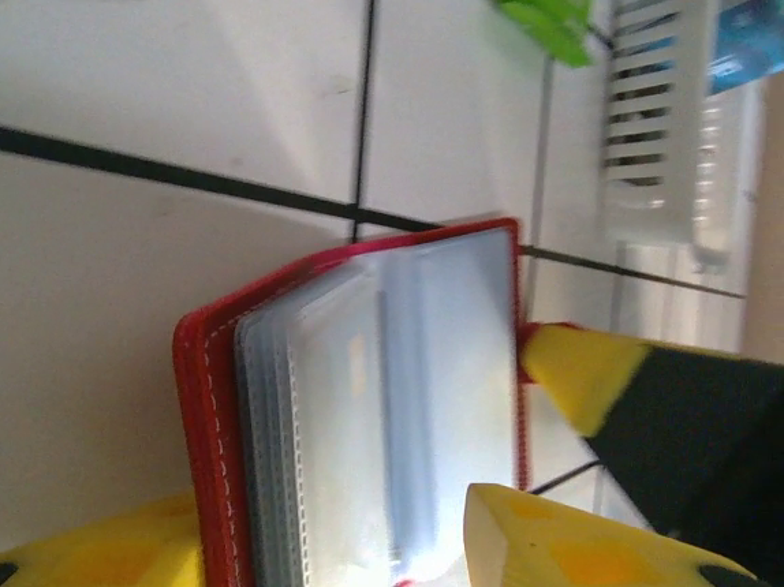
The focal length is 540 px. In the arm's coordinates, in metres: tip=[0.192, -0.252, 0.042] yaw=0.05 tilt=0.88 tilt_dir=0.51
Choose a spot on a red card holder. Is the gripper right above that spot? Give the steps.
Red card holder: pixel (193, 341)
Where the gripper would land: (234, 457)
Gap right in the image: about -0.025 m
Gap up in the image: about 0.031 m
Image right, in the arm's axes = (cos(yaw), sin(yaw)) = (cos(0.05), sin(0.05)) = (0.999, 0.050)
Image up, in the arm's axes = (-sin(yaw), cos(yaw)) = (-0.050, 0.999)
Move = gap right * image right + gap up * image up = -0.025 * (0.999, 0.050) + 0.031 * (-0.050, 0.999) = (-0.027, 0.030) m
Target = tip + move = (0.192, -0.252) + (-0.027, 0.030) = (0.165, -0.222) m
Distance to move = sqrt((-0.027)^2 + 0.030^2) = 0.040 m
Lined up (within 0.02 m)? 0.040 >= 0.02, so no
